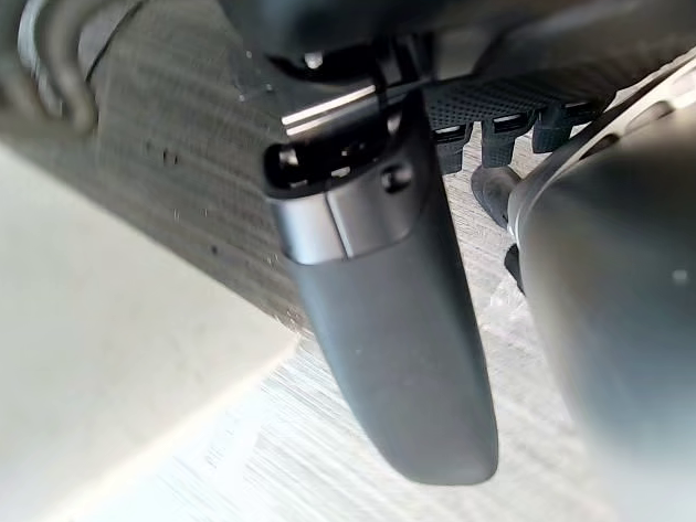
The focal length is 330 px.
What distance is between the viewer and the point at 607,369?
88 mm

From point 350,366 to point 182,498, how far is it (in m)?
1.01

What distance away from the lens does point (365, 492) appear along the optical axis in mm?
734

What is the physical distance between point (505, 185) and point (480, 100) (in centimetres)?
45.5

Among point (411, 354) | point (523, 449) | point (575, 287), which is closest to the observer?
point (411, 354)

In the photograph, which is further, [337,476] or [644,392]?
[337,476]

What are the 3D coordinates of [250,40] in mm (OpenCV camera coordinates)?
(-13, -30, 46)

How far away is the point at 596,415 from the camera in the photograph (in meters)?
0.09

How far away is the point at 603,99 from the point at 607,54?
37 millimetres

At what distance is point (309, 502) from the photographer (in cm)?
76.0

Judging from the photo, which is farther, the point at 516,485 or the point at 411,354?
the point at 516,485

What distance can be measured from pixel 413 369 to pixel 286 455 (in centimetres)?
82.3

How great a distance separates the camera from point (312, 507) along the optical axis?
76.0cm

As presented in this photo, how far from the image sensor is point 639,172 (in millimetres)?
122

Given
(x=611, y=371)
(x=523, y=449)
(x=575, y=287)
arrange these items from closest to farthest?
(x=611, y=371) < (x=575, y=287) < (x=523, y=449)

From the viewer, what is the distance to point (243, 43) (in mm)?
47

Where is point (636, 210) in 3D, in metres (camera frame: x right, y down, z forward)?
(0.099, -0.017, 0.112)

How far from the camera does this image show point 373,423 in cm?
7.1

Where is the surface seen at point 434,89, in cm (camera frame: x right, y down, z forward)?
(1.5, -2.9, 5.6)

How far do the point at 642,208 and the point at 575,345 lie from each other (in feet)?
0.17

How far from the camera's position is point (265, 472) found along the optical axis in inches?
30.24

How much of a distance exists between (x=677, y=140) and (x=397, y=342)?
5.68 inches

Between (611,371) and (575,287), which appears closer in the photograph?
(611,371)
